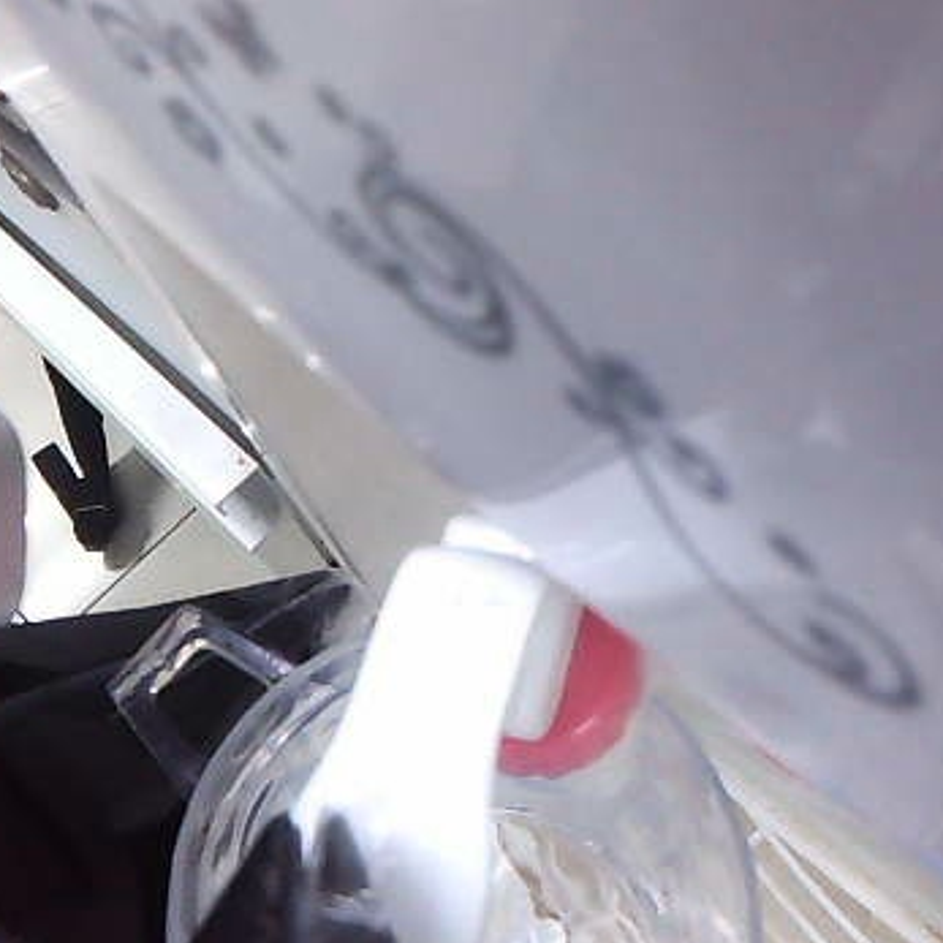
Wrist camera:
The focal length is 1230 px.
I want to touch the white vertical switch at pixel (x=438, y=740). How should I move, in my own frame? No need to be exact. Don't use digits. right: one centimetre, up: zero centimetres and forward: one centimetre
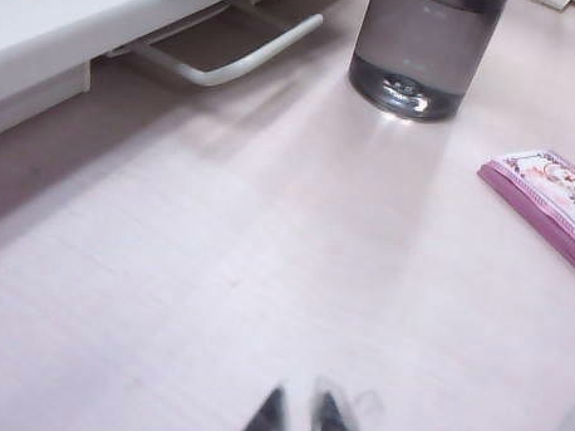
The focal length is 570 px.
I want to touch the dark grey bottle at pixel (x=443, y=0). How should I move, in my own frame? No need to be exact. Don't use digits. right: five centimetres, up: two centimetres and forward: twenty-three centimetres
